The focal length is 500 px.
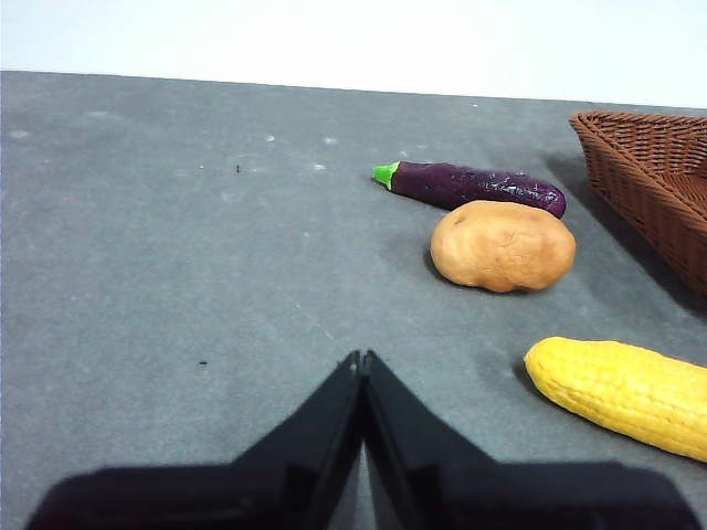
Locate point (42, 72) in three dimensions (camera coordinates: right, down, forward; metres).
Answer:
(-0.414, -0.251, 0.651)

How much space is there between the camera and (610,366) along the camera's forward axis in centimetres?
24.3

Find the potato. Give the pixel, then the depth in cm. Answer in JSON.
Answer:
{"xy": [503, 246], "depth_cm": 31.8}

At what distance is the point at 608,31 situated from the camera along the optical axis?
724 millimetres

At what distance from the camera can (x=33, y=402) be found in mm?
238

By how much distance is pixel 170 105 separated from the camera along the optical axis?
0.594m

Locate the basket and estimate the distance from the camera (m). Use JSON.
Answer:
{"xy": [654, 188], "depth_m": 0.373}

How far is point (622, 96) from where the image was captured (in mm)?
788

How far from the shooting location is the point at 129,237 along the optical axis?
0.358 m

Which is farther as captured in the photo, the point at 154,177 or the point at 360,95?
the point at 360,95

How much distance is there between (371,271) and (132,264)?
0.160 meters

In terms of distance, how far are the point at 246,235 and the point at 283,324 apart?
103 mm

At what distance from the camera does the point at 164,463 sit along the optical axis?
22.0 centimetres

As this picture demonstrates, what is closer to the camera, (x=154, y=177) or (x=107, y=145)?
(x=154, y=177)

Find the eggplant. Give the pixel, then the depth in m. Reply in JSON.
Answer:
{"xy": [470, 186], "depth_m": 0.421}

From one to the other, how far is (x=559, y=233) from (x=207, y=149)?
0.344 metres

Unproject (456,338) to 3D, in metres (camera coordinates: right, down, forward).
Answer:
(0.058, 0.044, 0.305)

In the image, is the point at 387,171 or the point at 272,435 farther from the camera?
the point at 387,171

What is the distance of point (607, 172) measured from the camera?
1.480 ft

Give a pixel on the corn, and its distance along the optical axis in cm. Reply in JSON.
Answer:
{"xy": [624, 393], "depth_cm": 23.7}

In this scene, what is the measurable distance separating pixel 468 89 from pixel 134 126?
18.42 inches
